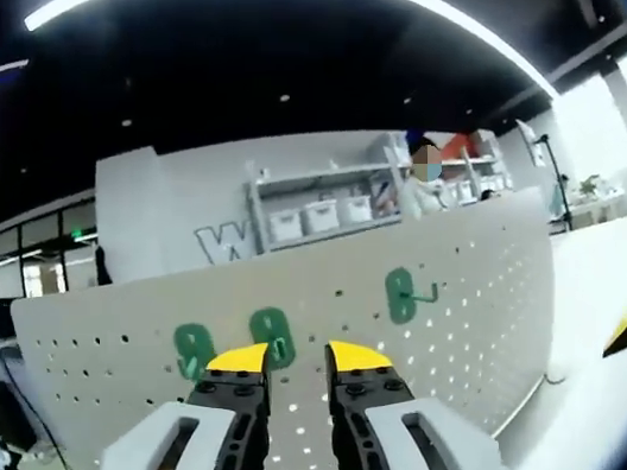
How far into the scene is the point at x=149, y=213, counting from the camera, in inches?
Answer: Somewhere near 87.0in.
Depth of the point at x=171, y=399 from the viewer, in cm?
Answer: 13.0cm, roughly.
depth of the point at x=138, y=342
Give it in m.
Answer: That's 0.129m.
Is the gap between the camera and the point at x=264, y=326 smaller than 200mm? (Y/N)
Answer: Y.
